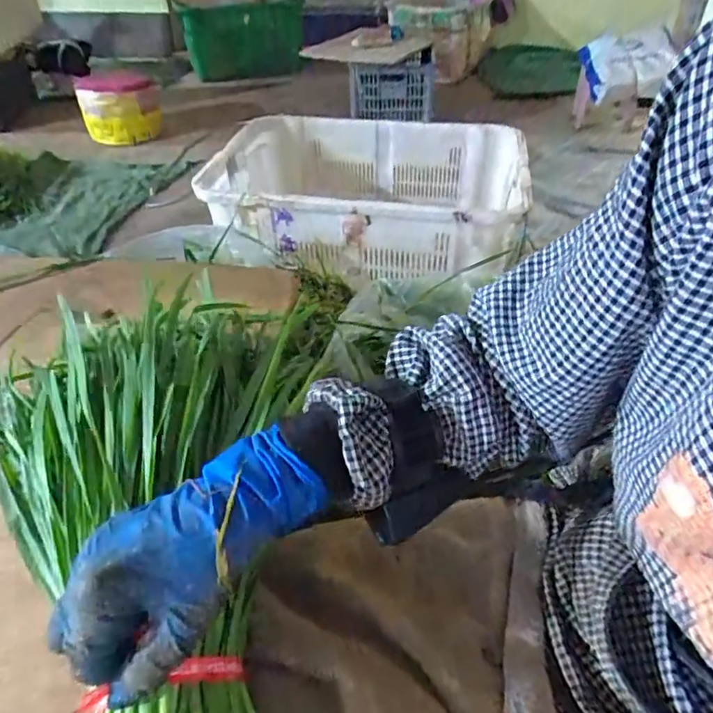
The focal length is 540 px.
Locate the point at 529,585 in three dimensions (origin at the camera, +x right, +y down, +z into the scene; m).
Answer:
(0.131, 0.174, 0.409)

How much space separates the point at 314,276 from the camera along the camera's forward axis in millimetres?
1138

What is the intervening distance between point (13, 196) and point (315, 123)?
102.4 centimetres

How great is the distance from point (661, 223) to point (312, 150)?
1245mm

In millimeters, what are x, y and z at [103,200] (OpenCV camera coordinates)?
(-837, -517, 1782)

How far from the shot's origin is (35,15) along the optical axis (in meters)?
2.230

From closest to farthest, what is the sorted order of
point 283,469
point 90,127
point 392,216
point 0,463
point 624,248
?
point 624,248, point 283,469, point 0,463, point 392,216, point 90,127

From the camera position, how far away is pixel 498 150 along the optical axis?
1.318 m

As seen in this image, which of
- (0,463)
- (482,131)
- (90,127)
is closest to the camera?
(0,463)

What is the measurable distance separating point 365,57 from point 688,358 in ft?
8.881

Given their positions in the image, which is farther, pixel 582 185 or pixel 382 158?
pixel 582 185

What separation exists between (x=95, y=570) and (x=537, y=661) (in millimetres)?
286

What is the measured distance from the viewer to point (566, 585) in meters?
0.390

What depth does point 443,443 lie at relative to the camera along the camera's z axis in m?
0.350

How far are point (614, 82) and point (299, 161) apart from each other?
159.3 centimetres

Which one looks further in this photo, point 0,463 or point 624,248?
point 0,463

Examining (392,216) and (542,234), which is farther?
(542,234)

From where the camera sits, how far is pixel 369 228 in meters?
1.072

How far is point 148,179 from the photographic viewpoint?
2.024m

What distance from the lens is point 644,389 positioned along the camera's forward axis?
0.281m

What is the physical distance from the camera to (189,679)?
283 millimetres

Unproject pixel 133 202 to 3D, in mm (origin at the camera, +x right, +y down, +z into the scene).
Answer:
(-764, -526, 1846)

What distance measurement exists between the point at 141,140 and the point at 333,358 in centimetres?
212.7
